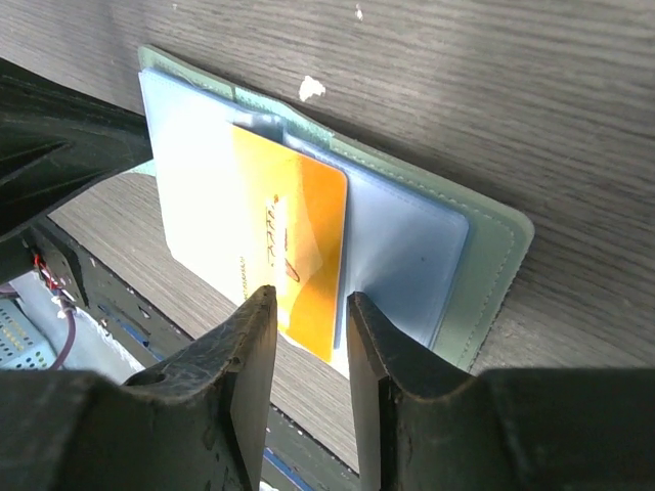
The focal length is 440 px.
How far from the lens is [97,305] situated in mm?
406

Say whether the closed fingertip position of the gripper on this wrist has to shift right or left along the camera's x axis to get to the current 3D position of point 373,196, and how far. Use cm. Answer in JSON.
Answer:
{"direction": "right", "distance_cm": 1.9}

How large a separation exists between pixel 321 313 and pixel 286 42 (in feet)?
0.30

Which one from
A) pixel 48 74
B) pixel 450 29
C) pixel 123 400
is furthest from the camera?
pixel 48 74

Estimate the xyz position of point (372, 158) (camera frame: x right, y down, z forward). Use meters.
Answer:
(0.012, -0.024, 0.124)

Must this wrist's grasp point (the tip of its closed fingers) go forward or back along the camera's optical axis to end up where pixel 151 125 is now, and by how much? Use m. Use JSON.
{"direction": "forward", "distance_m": 0.030}

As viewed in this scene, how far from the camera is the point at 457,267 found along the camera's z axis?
4.77 inches

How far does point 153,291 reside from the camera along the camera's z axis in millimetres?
302

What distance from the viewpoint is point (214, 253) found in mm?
197

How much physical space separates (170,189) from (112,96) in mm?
60

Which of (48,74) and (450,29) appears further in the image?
(48,74)

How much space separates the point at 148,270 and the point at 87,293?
6.40 inches

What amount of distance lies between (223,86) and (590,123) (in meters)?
0.11

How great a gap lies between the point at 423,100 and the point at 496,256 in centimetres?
4.3

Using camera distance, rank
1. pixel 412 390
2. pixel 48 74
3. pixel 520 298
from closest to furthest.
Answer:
1. pixel 412 390
2. pixel 520 298
3. pixel 48 74

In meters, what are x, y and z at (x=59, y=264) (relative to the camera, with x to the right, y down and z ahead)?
(-0.246, 0.017, 0.399)

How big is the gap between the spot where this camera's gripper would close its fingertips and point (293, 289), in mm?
19

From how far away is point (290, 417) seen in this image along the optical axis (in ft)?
0.83

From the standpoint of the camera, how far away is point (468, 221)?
113 mm

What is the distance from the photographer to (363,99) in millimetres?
121

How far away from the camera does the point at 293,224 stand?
15.0 cm

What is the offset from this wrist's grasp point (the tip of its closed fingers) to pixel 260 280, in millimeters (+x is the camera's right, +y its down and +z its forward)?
(-22, -3, 31)

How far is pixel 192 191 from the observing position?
0.604 ft

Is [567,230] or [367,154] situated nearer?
[567,230]

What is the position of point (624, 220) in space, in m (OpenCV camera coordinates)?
(0.063, -0.005, 0.094)

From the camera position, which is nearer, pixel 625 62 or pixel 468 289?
pixel 625 62

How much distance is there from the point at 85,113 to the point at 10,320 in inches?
30.36
